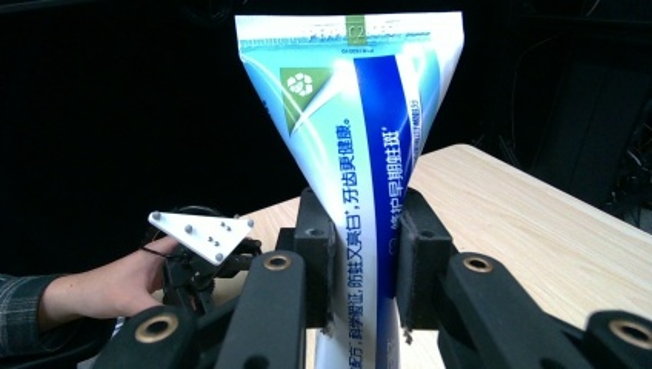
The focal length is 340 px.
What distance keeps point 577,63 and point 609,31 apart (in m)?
0.12

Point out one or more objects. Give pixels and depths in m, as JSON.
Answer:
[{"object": "tube", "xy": [362, 139], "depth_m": 0.081}]

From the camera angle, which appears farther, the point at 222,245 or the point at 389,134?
the point at 222,245

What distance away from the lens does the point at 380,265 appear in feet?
0.28

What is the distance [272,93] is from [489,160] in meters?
0.59

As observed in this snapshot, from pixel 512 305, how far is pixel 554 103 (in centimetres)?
146.7

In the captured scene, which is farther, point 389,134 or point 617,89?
point 617,89

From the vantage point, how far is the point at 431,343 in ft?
1.07

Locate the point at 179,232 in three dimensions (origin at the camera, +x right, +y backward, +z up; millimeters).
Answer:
(-123, -281, -41)

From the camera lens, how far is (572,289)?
35.3 centimetres

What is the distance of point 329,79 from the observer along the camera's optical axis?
8.1 centimetres

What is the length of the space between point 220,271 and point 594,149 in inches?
53.02

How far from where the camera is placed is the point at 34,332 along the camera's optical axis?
1.041 feet

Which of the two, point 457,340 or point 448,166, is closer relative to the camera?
point 457,340

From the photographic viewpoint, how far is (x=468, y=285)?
63mm

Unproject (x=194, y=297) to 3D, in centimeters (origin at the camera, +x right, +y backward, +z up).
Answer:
(-12.3, -31.3, -10.7)

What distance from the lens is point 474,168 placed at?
57.0 centimetres

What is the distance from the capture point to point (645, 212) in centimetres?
131.4
